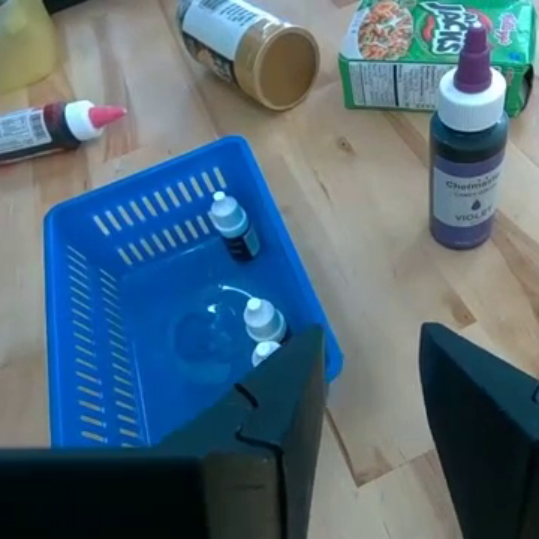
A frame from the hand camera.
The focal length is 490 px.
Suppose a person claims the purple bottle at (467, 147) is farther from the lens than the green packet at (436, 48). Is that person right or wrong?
wrong
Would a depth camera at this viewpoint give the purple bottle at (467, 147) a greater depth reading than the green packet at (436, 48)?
no
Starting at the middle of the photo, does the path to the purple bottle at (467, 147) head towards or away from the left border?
away from
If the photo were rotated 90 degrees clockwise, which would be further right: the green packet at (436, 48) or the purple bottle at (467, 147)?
the green packet
